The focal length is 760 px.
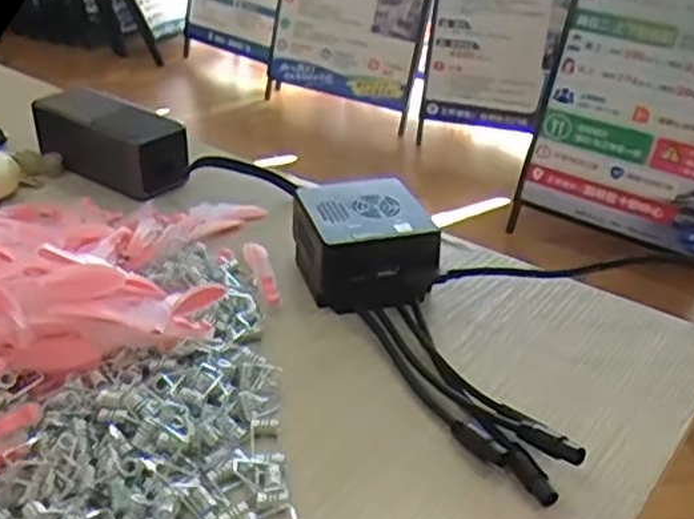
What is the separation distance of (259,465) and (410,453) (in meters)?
0.073

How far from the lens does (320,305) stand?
46.2 cm

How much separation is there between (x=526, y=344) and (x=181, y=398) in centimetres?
19.4

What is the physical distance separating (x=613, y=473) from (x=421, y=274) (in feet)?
0.511

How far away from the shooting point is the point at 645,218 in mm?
1808

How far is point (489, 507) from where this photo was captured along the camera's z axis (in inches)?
13.18

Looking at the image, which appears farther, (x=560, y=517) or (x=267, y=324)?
(x=267, y=324)

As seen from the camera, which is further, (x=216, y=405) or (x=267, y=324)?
(x=267, y=324)

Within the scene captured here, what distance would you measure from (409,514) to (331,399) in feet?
0.254

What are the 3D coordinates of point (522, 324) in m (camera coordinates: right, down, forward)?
(0.103, 0.038, 0.445)

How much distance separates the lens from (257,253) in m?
0.499

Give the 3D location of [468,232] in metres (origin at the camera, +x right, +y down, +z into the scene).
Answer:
(0.328, -0.074, 2.064)

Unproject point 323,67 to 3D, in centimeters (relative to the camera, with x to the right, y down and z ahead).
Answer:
(-8.7, -69.9, 277.8)

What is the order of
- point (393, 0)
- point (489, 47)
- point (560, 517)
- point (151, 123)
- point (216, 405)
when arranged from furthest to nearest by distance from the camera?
point (393, 0) > point (489, 47) > point (151, 123) > point (216, 405) > point (560, 517)

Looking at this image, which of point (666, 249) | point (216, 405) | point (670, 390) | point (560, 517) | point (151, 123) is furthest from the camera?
point (666, 249)

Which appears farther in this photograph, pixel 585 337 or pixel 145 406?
pixel 585 337

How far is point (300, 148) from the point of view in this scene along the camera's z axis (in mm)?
2932

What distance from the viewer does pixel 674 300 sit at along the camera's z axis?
1.832m

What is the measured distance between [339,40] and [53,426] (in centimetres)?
250.6

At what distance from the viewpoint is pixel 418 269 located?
45.1 centimetres

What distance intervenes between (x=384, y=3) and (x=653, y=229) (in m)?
1.322

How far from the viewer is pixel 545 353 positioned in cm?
42.6

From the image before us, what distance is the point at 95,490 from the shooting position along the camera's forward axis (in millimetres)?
322
